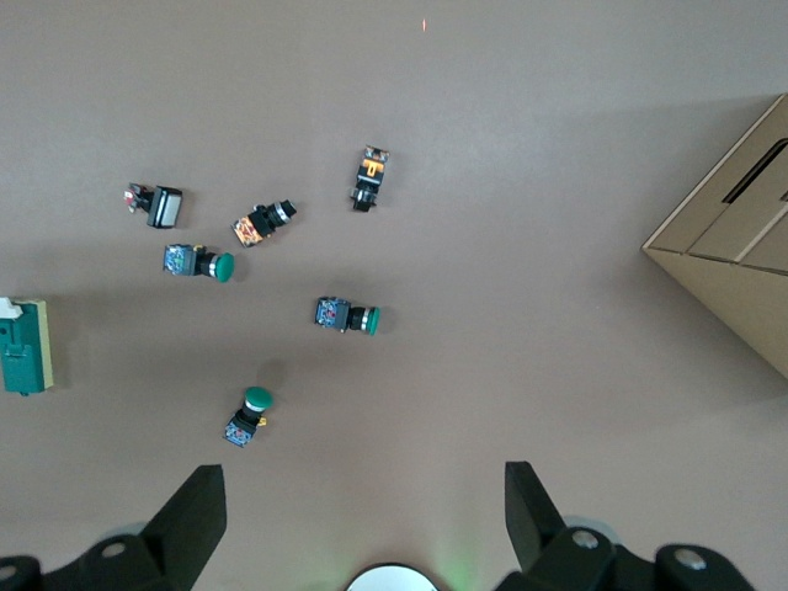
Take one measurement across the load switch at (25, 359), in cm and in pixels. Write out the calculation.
Physical size ≈ 12.5 cm
Edge pixels: (20, 301), (29, 394)
Size in pixels = √((29 - 20)² + (394 - 301)²) = 93 px
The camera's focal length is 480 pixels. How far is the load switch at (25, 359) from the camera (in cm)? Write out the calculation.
Depth = focal length × physical size / size in pixels = 480 × 12.5 / 93 = 64.5 cm
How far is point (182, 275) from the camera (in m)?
0.621
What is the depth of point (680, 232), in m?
0.560
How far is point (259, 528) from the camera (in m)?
0.697
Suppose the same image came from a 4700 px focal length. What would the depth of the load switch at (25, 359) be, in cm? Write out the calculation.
Depth = focal length × physical size / size in pixels = 4700 × 12.5 / 93 = 631.7 cm
